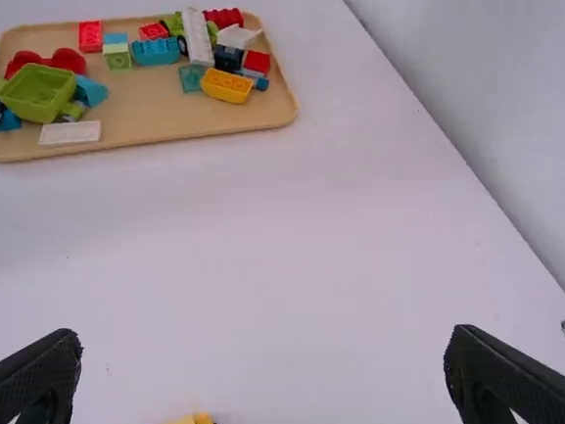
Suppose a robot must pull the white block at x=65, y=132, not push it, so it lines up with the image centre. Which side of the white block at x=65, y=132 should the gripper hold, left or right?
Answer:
Right
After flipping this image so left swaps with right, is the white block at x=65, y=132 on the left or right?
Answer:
Right
